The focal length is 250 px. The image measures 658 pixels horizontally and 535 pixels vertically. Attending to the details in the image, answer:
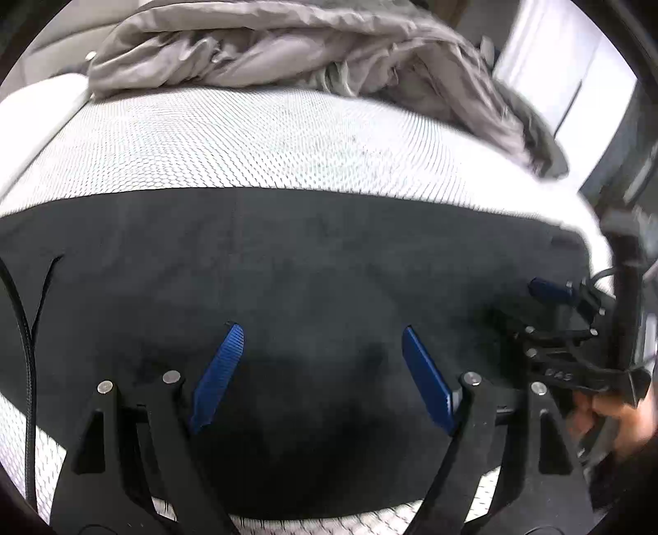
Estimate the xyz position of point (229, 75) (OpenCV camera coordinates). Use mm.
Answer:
(-186, -376, 377)

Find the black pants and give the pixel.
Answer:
(313, 288)

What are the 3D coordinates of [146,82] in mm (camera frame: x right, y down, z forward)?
(-380, -390, 338)

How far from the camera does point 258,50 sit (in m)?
0.339

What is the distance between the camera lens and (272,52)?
0.347m

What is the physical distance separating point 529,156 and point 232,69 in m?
0.874

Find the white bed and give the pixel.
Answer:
(247,140)

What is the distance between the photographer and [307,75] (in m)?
0.405

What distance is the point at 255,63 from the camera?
0.359 m

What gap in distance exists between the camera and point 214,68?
35.4 centimetres

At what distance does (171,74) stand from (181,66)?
0.033 metres

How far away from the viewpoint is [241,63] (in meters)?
0.356

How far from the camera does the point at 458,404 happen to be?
63mm

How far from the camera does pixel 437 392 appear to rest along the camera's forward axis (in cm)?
7.1
